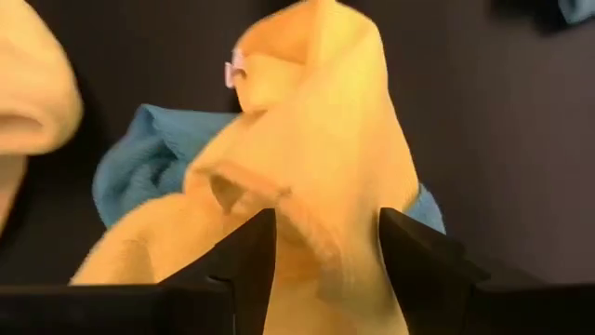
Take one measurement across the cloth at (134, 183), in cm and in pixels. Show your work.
Physical size ≈ 7.4 cm
Edge pixels: (105, 224), (187, 111)
Size in pixels = √((187 - 105)² + (224 - 111)²) = 140 px
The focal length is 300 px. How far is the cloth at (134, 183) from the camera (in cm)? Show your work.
Depth = focal length × physical size / size in pixels = 300 × 7.4 / 140 = 15.9 cm
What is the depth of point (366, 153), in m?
0.125
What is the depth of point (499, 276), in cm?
6.2
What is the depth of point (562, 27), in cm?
29.9
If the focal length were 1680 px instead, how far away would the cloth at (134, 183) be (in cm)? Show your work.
Depth = focal length × physical size / size in pixels = 1680 × 7.4 / 140 = 88.8 cm
